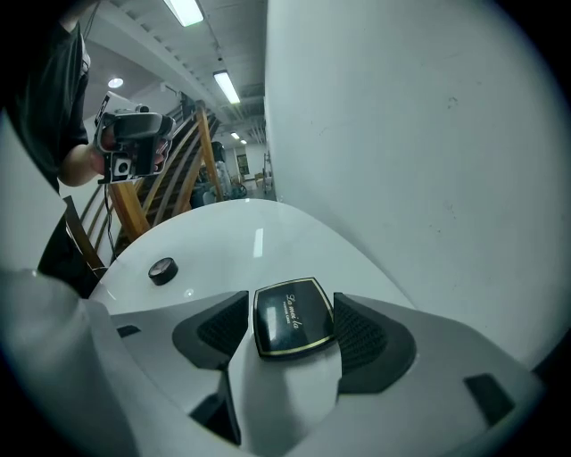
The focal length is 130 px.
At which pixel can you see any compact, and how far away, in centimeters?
(292, 324), 8.4cm

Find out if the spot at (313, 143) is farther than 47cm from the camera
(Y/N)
N.

